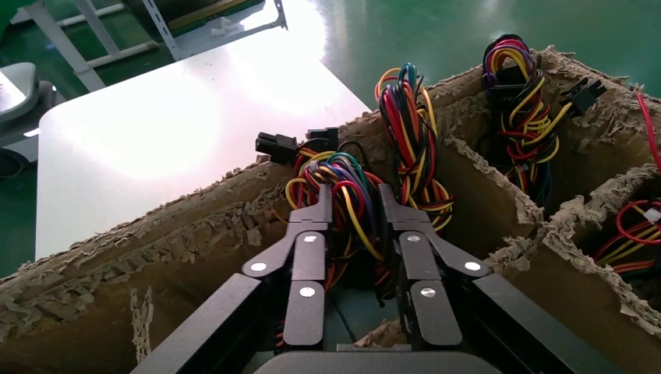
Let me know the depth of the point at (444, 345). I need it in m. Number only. 0.072
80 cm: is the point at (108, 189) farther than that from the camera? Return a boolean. false
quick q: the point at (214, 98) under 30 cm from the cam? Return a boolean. false
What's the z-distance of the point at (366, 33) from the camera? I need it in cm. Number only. 200.5
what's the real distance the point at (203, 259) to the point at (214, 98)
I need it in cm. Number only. 57.8
